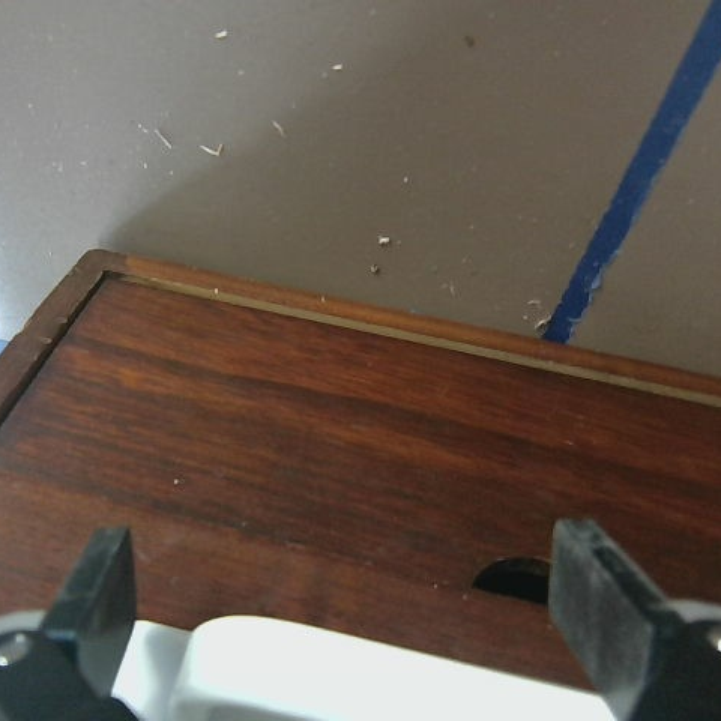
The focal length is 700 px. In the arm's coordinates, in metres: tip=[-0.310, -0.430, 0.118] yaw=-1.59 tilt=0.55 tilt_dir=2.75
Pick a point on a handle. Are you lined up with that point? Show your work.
Handle: at (311, 661)
Where the gripper would land: (404, 245)
Error right in the picture ~ -0.003 m
Error up in the picture ~ -0.028 m
Picture right, in the arm's axes = (cos(yaw), sin(yaw)) = (cos(-1.59), sin(-1.59)) = (-0.019, -1.000)
Picture up, in the arm's axes = (-sin(yaw), cos(yaw)) = (1.000, -0.019)
Move = error right * picture right + error up * picture up = -0.003 * (-0.019, -1.000) + (-0.028) * (1.000, -0.019) = (-0.028, 0.004) m
Goal = tip + move = (-0.310, -0.430) + (-0.028, 0.004) = (-0.338, -0.426) m
Length of the move = sqrt((-0.028)**2 + 0.004**2) = 0.028 m
Lined up (within 0.02 m)? 0.028 >= 0.02, so no
